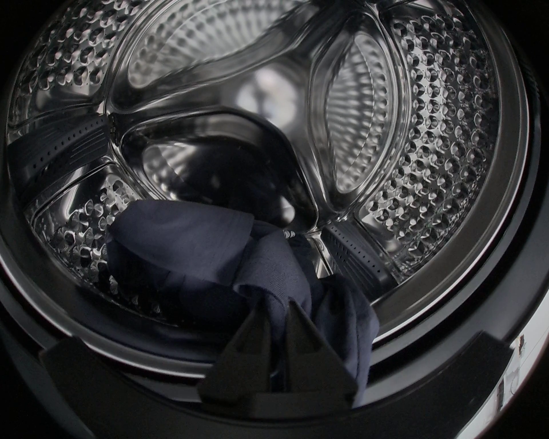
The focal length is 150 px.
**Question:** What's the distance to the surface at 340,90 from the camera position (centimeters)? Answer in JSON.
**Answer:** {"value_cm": 14.9}

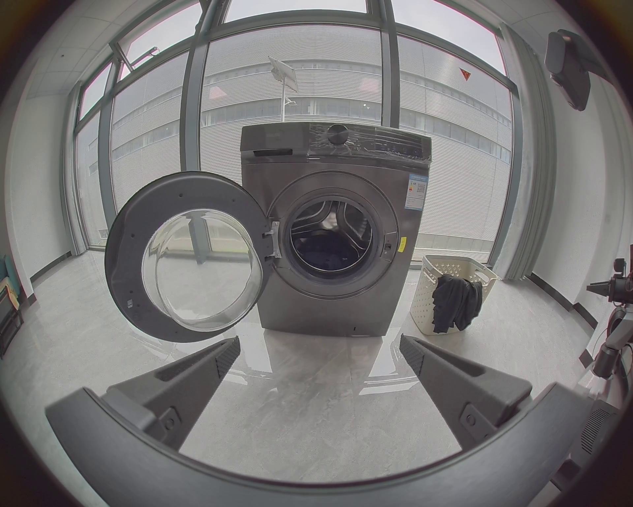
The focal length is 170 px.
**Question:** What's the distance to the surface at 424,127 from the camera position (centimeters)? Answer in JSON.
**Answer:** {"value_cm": 98.7}

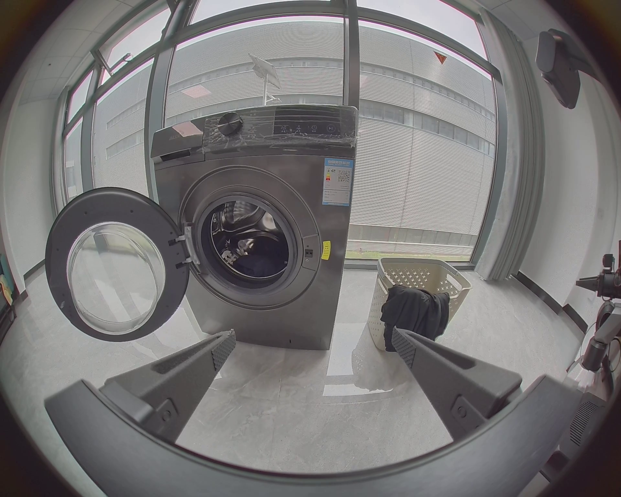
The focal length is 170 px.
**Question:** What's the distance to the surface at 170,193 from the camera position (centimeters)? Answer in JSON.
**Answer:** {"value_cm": 40.4}

